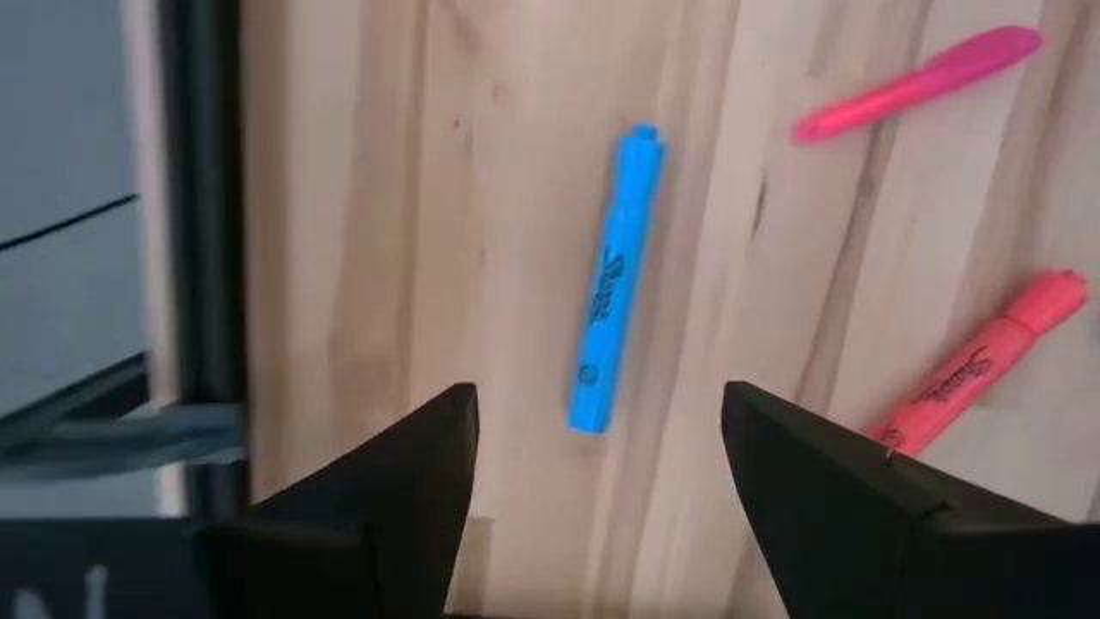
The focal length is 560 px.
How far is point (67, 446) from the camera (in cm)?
19.9
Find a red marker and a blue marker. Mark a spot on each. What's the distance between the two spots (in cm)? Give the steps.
Red marker: at (980, 360), depth ≈ 22.9 cm
Blue marker: at (605, 327), depth ≈ 21.6 cm
Difference across the image ≈ 15.8 cm
Depth difference = 22.9 − 21.6 = 1.3 cm
Straight-line distance = √(difference across the image² + depth difference²) = √(15.8² + 1.3²) = 15.9 cm
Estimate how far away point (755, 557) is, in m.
0.258
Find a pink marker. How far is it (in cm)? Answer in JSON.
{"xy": [922, 81], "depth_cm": 20.5}
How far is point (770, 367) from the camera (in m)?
0.235
